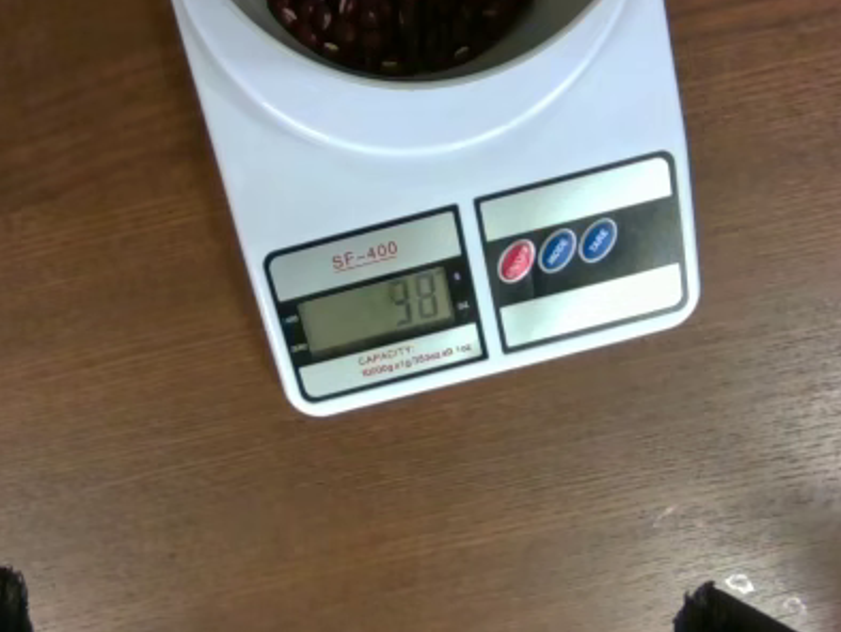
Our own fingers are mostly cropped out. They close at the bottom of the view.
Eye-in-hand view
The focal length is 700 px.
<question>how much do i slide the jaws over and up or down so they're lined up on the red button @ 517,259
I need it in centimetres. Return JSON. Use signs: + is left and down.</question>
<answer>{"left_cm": -5.3, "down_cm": -0.3}</answer>
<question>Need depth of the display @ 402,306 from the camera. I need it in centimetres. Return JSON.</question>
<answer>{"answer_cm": 24.2}</answer>
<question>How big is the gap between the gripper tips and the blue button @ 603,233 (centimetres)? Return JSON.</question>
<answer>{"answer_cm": 18.4}</answer>
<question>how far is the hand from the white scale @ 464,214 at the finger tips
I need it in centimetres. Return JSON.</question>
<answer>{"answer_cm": 16.8}</answer>
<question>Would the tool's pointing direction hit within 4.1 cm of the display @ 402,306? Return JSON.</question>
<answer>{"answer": true}</answer>
